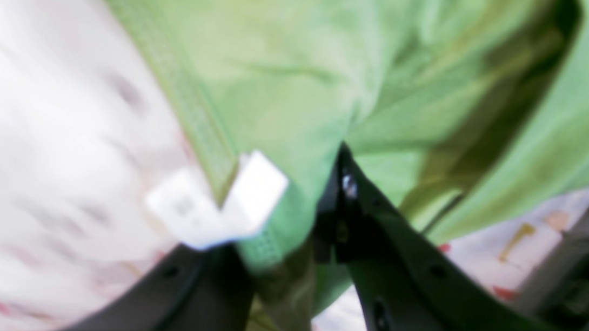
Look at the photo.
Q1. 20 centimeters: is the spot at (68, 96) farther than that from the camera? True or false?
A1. false

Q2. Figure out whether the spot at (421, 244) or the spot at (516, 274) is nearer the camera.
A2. the spot at (421, 244)

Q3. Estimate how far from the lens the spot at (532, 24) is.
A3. 10.8 centimeters

